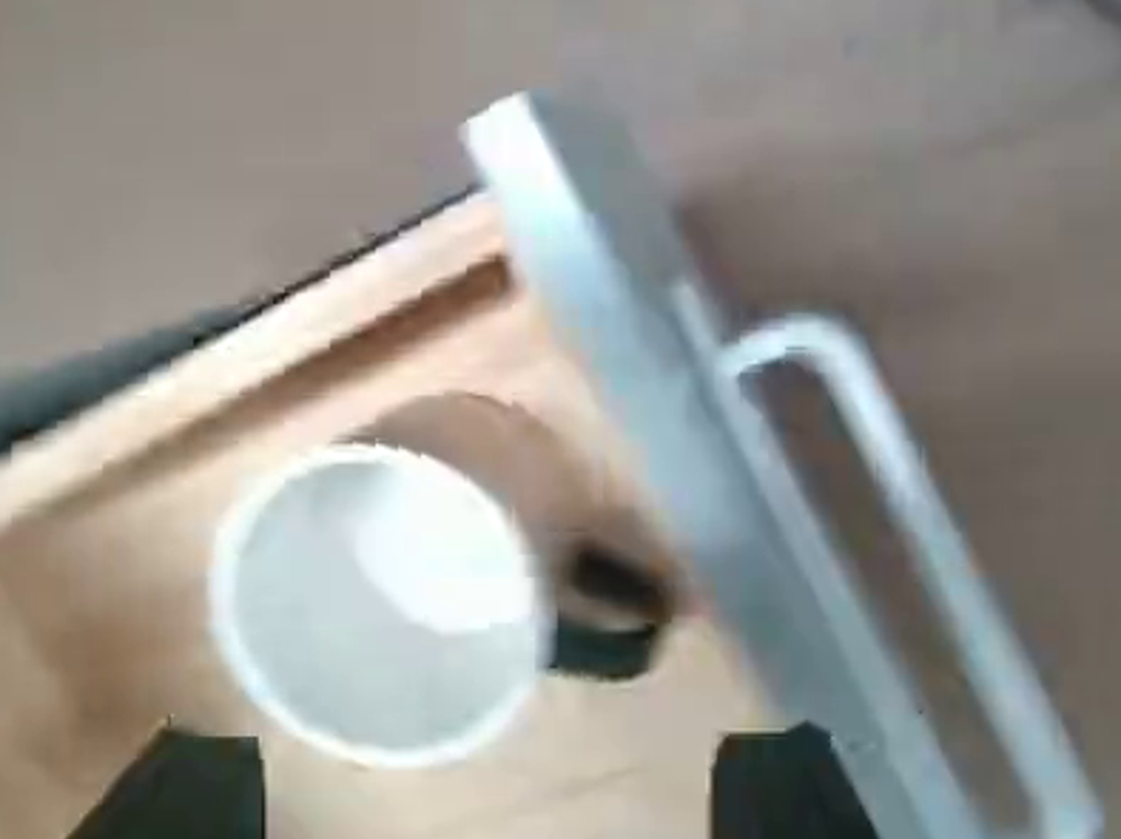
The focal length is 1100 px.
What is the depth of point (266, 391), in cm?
38.5
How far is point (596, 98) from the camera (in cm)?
51.3
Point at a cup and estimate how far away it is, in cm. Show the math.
Location: (408, 573)
Endpoints: (235, 676), (589, 508)
Size in pixels = √((589 - 235)² + (676 - 508)²) = 392 px
True size ≈ 12.1 cm
Depth = focal length · true size / size in pixels = 1100 · 12.1 / 392 = 34.0 cm
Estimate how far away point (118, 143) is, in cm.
56.4
